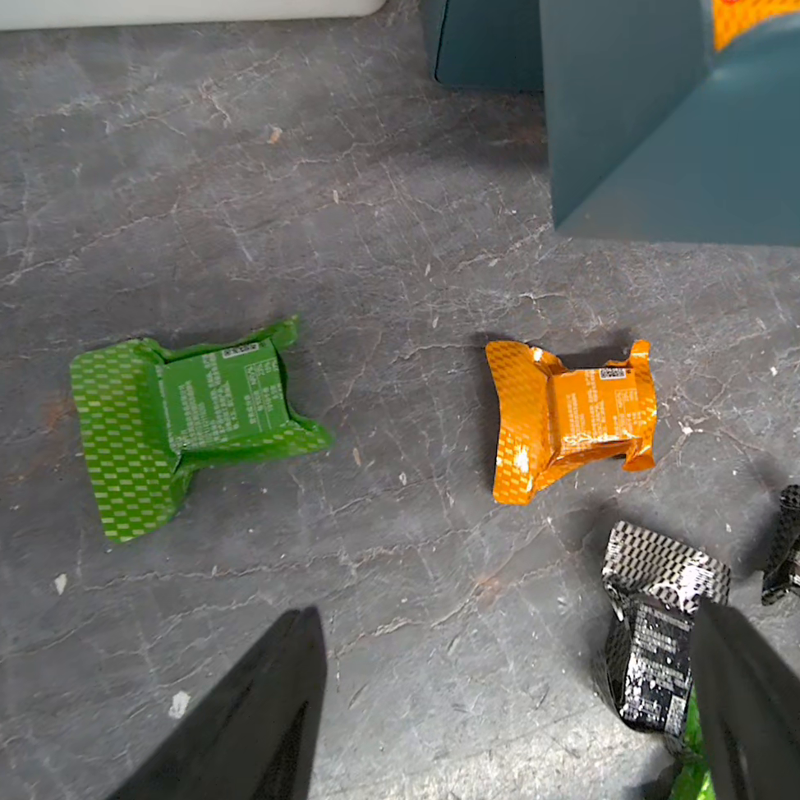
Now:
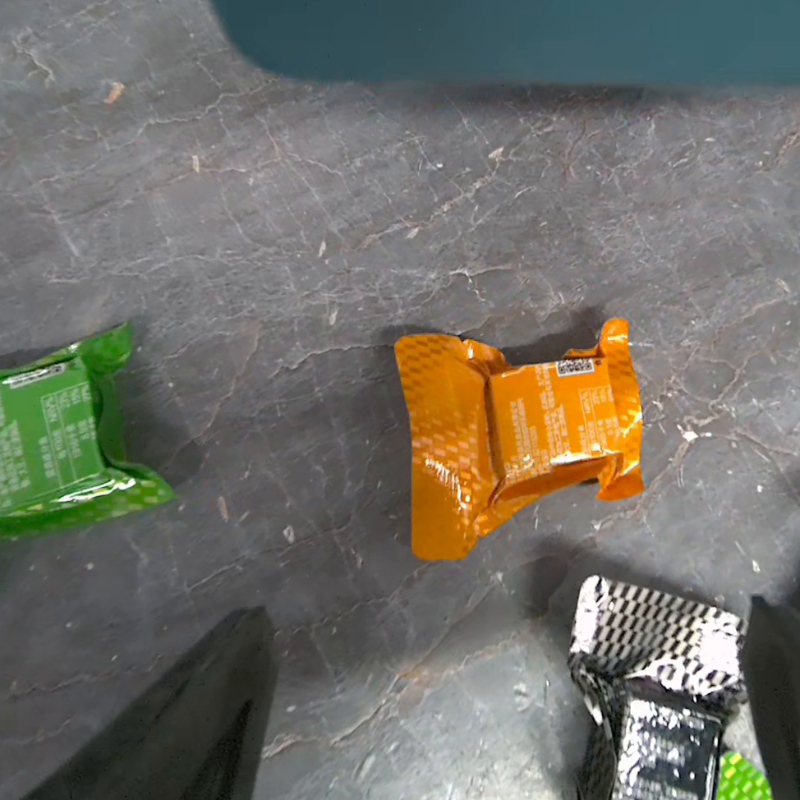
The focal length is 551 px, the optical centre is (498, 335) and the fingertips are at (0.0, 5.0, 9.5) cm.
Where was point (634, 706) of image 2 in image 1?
[643, 612]
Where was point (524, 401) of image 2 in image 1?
[576, 395]
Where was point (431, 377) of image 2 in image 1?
[511, 373]
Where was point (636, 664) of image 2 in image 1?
[645, 585]
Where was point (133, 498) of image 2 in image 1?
[300, 444]
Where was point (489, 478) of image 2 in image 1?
[548, 449]
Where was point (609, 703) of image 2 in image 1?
[626, 609]
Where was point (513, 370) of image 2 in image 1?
[568, 372]
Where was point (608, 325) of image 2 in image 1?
[635, 344]
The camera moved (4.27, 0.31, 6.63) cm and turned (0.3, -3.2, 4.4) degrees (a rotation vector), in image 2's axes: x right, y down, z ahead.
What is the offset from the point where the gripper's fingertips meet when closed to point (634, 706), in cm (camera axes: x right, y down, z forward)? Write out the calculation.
In image 1: (643, 612)
Lens distortion: small
Without the rotation = (643, 612) rotated by (-0.3, 3.2, -4.4) degrees = (698, 607)
Shift in y = 607 - 706 = -99 px
Pixels from centre = 607 - 335 = 272 px
Depth = (focal length * move down - pixels from centre * move ahead) / shift = (551 * 0.31 - 272 * 6.63) / (-99) = (170.81 - 1803.36) / (-99) = -1632.55 / (-99) = 16.5 cm
Right of the camera: about 4.1 cm
Down from the camera: about 10.4 cm
Offset = (right, down, depth) - fingertips = (4.1, 10.4, 16.5) - (0.0, 5.0, 9.5) = (4.1, 5.4, 7.0) cm
Would the fingertips close on that exact spot? no
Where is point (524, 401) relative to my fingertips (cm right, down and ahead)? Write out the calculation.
In image 1: (576, 395)
Lens distortion: small
Without the rotation = (576, 395) rotated by (-0.3, 3.2, -4.4) degrees = (612, 391)
Shift in x = 612 - 524 = 88 px
Pixels from centre = 612 - 498 = 114 px
Depth = (focal length * move right - pixels from centre * move ahead) / shift = (551 * 4.27 - 114 * 6.63) / 88 = (2352.77 - 755.82) / 88 = 1596.95 / 88 = 18.1 cm
Right of the camera: about 0.9 cm
Down from the camera: about 2.0 cm
Offset = (right, down, depth) - fingertips = (0.9, 2.0, 18.1) - (0.0, 5.0, 9.5) = (0.9, -3.0, 8.6) cm
Would the fingertips close on that exact spot? no
